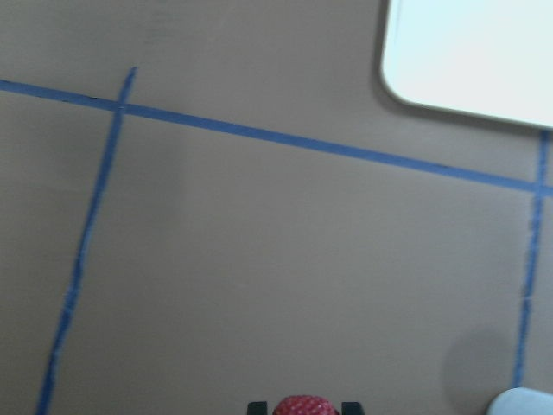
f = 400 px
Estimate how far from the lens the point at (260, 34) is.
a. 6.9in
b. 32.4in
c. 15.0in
c
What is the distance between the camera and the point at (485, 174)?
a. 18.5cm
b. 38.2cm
b
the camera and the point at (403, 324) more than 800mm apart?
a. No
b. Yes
a
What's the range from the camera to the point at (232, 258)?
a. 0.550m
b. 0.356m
b
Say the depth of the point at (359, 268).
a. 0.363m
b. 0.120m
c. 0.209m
a
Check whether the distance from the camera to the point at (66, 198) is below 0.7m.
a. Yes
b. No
a
